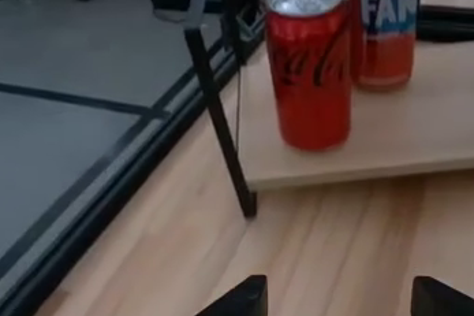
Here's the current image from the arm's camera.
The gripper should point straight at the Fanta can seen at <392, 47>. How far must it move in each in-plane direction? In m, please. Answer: right 0.072, then up 0.068
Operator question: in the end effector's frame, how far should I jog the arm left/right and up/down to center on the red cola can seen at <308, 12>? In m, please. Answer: left 0.008, then up 0.087
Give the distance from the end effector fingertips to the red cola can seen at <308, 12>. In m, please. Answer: 0.258
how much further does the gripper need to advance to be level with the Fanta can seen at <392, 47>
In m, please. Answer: 0.347
